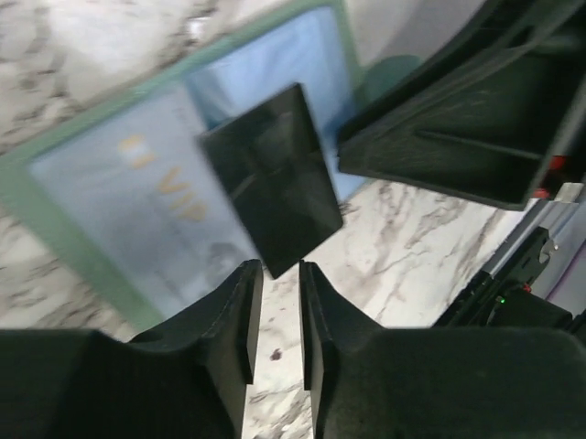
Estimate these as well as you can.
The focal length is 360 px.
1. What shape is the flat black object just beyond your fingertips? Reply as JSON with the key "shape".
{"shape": "rectangle"}
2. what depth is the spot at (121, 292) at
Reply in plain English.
In this image, the depth of the spot at (121, 292) is roughly 159 millimeters.
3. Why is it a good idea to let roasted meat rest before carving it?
Resting helps the meat hold on to its juices, so less runs out when it's cut.
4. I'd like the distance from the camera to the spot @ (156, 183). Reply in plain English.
Along the camera's viewing axis, the spot @ (156, 183) is 150 millimeters out.
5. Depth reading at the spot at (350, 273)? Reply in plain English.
The scene depth at the spot at (350, 273) is 243 millimeters.
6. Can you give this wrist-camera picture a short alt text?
Gripper near a black card and green-edged tray
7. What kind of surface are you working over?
A white marble-patterned surface
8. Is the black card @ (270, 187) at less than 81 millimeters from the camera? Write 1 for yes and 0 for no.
0
